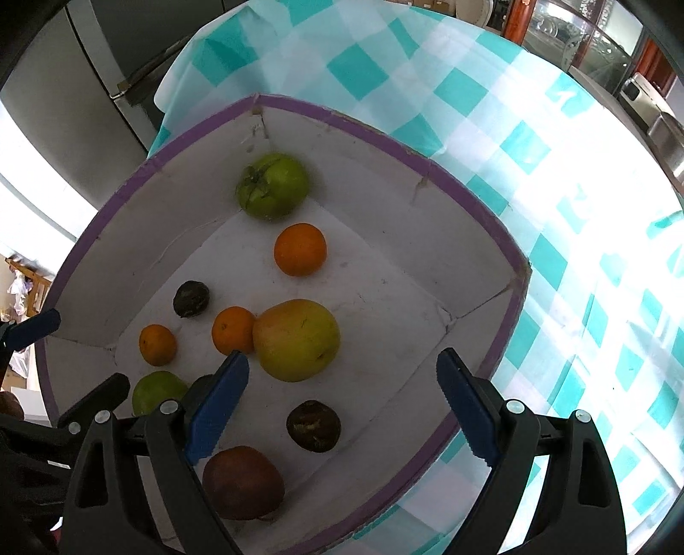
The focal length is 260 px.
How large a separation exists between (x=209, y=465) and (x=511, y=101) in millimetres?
498

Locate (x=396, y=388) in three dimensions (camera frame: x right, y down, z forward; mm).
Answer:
(46, 88, 209)

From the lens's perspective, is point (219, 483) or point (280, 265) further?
point (280, 265)

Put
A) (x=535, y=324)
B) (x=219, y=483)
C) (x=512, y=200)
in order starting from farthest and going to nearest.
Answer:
(x=512, y=200)
(x=535, y=324)
(x=219, y=483)

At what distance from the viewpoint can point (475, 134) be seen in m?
0.276

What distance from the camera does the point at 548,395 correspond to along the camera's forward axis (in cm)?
19.7

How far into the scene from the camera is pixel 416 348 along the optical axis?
0.717ft

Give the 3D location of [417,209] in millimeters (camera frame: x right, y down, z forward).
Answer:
(53, -53, 176)

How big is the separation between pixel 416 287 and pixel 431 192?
0.334 feet

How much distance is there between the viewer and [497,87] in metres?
0.227

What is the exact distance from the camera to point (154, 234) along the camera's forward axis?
0.665 ft

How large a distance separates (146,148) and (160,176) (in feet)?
1.302

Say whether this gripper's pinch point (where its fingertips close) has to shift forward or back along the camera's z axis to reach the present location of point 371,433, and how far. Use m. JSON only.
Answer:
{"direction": "forward", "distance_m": 0.050}

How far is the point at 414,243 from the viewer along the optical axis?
205mm

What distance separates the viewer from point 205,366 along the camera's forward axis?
0.216 meters

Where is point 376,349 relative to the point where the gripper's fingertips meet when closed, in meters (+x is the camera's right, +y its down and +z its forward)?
(0.028, 0.020, 0.091)

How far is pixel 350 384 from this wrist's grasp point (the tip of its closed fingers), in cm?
9.5

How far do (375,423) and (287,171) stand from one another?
8.96 inches

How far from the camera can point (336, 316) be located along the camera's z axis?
0.230 meters

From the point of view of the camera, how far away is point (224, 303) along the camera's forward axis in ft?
0.775

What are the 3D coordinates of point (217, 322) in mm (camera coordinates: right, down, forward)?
(-103, 31, 199)

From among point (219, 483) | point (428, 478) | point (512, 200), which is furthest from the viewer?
point (512, 200)

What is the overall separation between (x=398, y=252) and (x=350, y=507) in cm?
19.9

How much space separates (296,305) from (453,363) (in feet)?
0.384

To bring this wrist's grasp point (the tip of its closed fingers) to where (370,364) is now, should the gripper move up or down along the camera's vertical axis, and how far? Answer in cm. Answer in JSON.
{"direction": "down", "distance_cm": 3.2}

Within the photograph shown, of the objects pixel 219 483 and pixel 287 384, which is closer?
pixel 219 483

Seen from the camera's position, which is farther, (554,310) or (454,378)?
(554,310)
